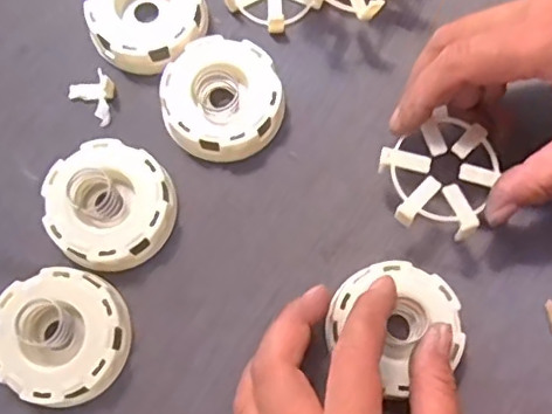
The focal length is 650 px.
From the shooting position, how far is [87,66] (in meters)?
0.37

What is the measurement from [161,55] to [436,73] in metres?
0.15

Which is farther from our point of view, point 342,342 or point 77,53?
point 77,53

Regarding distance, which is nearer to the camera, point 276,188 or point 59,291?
point 59,291

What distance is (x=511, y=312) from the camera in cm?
33.7

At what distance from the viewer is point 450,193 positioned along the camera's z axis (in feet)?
1.05

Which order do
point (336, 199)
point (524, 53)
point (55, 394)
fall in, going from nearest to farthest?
1. point (524, 53)
2. point (55, 394)
3. point (336, 199)

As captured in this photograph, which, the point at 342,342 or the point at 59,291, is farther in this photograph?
the point at 59,291

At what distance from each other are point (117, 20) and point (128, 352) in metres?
0.18

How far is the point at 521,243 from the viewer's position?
34.7cm

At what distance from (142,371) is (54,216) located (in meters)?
0.09

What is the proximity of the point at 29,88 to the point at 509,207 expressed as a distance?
0.27m

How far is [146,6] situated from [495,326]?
26.3cm

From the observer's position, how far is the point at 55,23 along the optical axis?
15.00 inches

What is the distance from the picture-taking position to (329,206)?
13.75 inches

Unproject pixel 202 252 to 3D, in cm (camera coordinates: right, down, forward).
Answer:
(-3.9, 2.4, 34.5)

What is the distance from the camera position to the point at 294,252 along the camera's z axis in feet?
1.13

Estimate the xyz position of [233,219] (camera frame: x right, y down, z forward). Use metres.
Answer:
(-0.023, 0.007, 0.349)

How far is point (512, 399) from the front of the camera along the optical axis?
325 millimetres

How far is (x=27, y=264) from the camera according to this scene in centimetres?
33.6

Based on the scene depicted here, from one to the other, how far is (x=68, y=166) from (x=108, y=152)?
0.070 feet

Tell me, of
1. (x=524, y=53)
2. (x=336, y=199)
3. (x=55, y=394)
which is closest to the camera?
(x=524, y=53)

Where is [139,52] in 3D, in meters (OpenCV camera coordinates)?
(-0.075, -0.085, 0.359)
